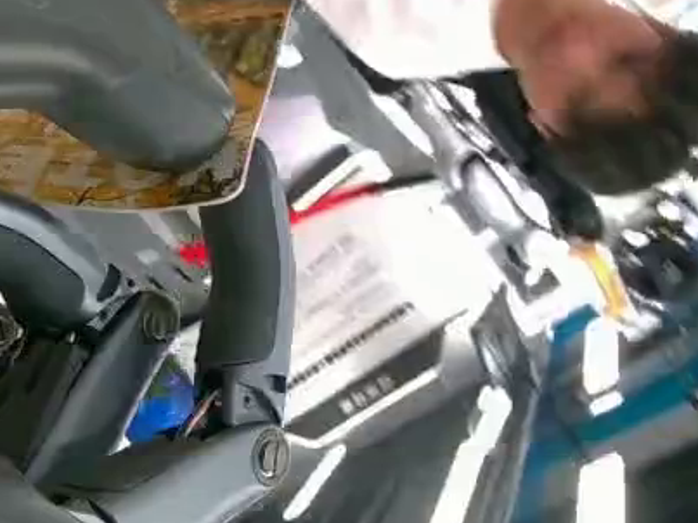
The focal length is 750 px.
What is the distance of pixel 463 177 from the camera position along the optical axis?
1.954 meters

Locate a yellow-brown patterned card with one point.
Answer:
[28,165]

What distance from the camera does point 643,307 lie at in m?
2.113

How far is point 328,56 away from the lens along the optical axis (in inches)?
139.67

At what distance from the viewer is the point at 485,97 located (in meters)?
1.977

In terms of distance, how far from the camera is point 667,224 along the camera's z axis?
2133 millimetres

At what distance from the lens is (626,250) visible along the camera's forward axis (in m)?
2.129

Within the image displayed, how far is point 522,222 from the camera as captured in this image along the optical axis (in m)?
1.947
